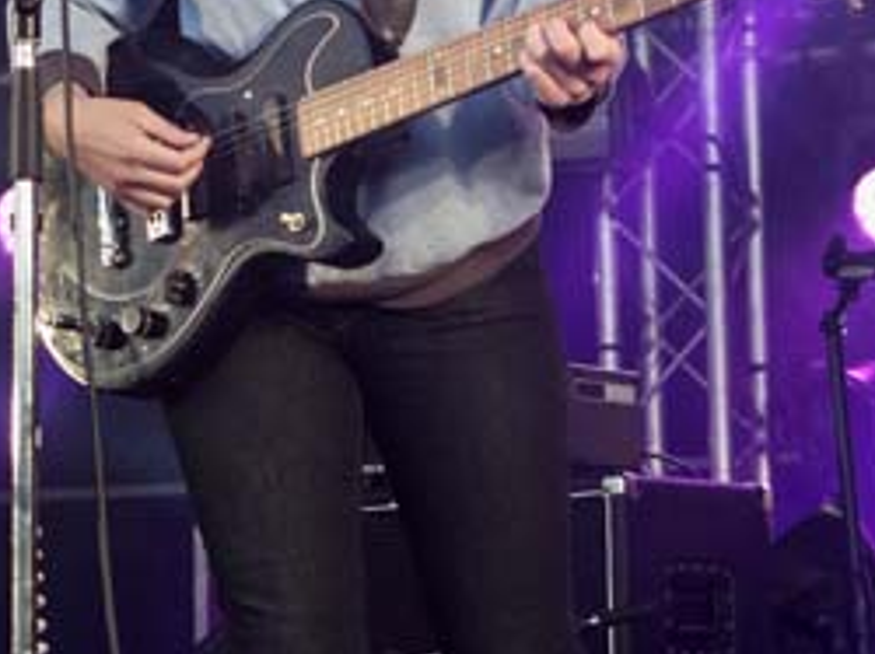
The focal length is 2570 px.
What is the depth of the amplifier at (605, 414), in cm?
494.9
